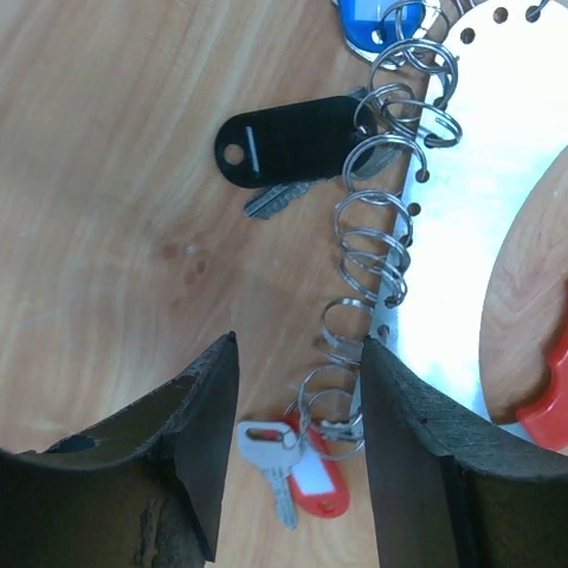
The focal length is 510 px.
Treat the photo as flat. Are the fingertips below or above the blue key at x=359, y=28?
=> Below
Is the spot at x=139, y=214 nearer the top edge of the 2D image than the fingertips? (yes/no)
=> Yes
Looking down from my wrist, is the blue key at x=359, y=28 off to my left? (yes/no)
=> No
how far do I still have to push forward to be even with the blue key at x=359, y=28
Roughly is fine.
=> 6cm
